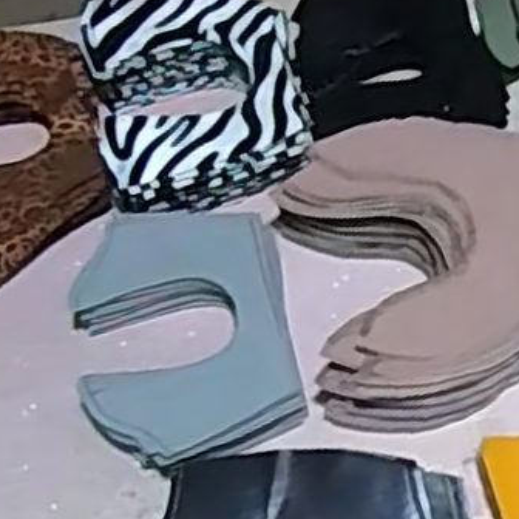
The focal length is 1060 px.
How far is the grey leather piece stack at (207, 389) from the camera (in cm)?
61.5
